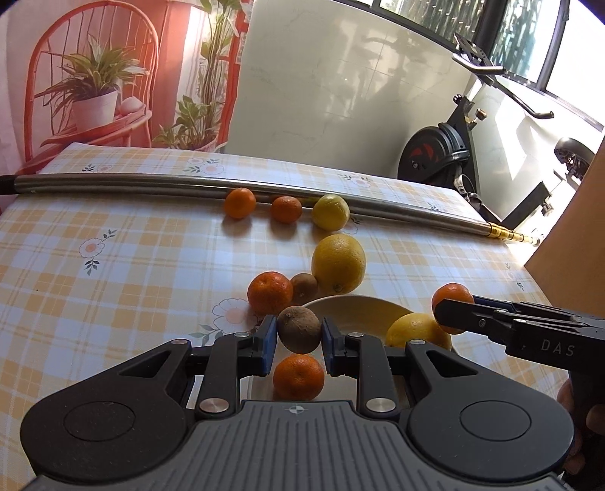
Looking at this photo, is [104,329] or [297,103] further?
[297,103]

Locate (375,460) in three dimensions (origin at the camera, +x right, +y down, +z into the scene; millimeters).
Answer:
(15, 39, 42)

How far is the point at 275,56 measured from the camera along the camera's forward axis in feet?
3.521

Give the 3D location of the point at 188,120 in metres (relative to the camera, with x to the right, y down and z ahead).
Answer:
(-0.385, -0.477, 0.869)

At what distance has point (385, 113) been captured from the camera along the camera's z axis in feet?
4.474

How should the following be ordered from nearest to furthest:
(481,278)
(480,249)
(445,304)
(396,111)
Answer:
(445,304) → (481,278) → (480,249) → (396,111)

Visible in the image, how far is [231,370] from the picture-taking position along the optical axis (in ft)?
0.254

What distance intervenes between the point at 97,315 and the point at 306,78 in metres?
1.358

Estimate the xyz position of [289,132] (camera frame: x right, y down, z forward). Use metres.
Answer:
(-0.039, -0.635, 1.362)

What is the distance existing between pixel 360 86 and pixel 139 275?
1.426 m

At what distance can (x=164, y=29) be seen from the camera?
1.737 feet

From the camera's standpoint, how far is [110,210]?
0.961ft

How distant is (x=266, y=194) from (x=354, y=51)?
123.5 centimetres

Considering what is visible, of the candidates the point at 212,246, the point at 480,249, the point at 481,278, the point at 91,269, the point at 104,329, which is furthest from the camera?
the point at 480,249

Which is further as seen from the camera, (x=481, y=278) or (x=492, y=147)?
(x=492, y=147)

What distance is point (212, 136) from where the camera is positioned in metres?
1.038

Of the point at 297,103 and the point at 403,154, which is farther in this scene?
the point at 403,154

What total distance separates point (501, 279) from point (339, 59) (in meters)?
1.255

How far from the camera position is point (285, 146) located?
141.1 cm

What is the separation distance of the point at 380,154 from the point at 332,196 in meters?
1.372

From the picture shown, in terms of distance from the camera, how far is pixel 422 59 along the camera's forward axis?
1146mm

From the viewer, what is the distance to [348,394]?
0.203 meters

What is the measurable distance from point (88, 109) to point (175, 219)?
48.7 centimetres
